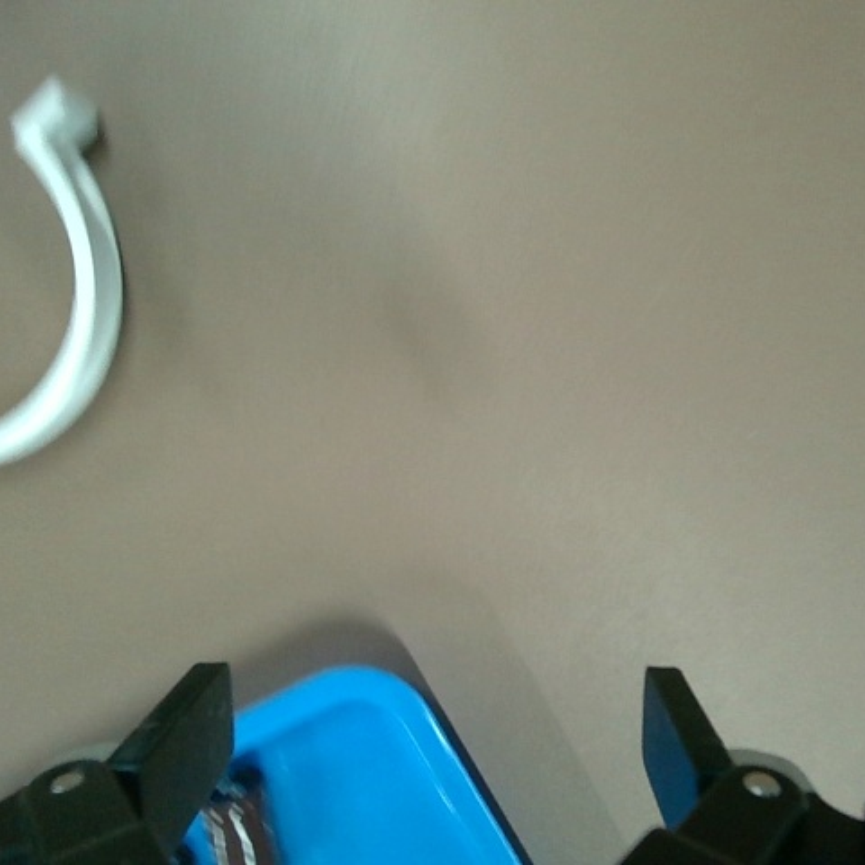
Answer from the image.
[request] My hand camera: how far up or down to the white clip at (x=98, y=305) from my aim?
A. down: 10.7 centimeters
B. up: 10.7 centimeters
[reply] B
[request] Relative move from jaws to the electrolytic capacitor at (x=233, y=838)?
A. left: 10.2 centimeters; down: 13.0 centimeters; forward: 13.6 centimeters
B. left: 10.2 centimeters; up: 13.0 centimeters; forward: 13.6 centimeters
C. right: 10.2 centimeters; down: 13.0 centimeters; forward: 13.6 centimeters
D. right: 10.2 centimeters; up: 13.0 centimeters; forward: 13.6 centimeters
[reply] A
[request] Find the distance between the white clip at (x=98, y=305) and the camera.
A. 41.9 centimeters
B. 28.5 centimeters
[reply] B
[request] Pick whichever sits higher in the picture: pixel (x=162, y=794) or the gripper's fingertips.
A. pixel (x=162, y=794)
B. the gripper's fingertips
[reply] B
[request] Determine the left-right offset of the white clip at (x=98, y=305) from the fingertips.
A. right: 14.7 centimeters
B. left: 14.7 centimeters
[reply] B
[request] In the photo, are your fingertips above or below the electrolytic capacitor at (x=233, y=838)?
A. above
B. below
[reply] A
